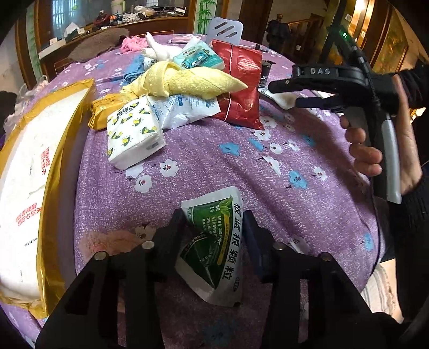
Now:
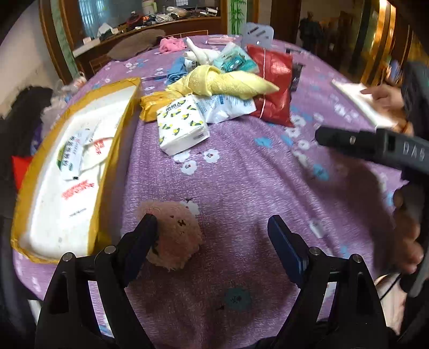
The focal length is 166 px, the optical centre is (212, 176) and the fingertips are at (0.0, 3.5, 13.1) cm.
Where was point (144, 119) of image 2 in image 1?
[93, 127]
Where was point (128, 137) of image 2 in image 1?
[75, 150]
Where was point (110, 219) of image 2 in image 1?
[59, 255]
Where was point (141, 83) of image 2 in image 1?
[94, 85]
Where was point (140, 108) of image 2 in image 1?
[90, 115]
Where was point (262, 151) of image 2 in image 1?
[229, 159]
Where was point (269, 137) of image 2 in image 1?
[236, 142]
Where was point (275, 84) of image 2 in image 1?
[243, 81]
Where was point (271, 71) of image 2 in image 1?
[238, 68]
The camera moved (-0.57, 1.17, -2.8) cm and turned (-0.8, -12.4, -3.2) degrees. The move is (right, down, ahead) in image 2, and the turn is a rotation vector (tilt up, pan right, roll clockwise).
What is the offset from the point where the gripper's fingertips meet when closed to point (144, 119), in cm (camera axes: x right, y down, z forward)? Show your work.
Match in image 1: (93, 127)
Lens distortion: too large to triangulate
Estimated depth ~ 20.2 cm
Right of the camera ~ -9.3 cm
Down from the camera ~ -7.7 cm
From the fingertips = (right, down, depth) - fingertips = (-9.3, -7.7, 20.2) - (0.0, 3.5, 13.1) = (-9.3, -11.2, 7.1) cm
Would the fingertips close on that exact spot? no
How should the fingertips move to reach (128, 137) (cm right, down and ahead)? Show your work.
Match in image 1: (75, 150)
Lens distortion: too large to triangulate
Estimated depth ~ 17.6 cm
Right of the camera ~ -10.1 cm
Down from the camera ~ -4.6 cm
From the fingertips = (right, down, depth) - fingertips = (-10.1, -4.6, 17.6) - (0.0, 3.5, 13.1) = (-10.1, -8.1, 4.5) cm
Would the fingertips close on that exact spot? no
